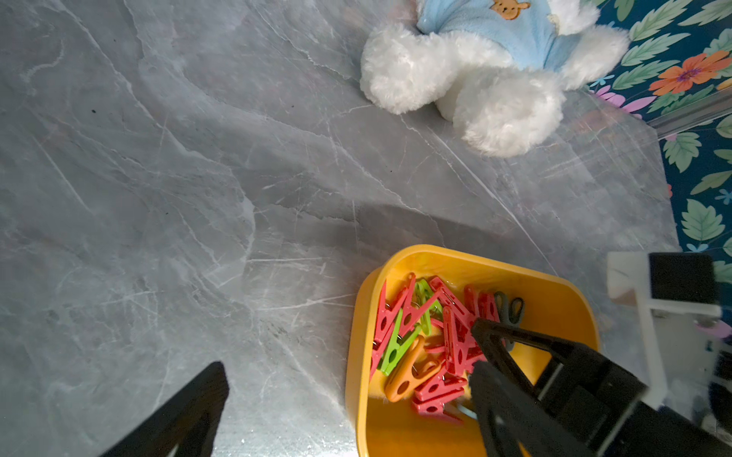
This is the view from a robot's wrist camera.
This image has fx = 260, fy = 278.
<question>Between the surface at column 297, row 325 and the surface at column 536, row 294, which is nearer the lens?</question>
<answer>the surface at column 297, row 325</answer>
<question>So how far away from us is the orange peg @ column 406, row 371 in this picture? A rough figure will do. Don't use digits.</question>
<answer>two hundred thirty millimetres</answer>
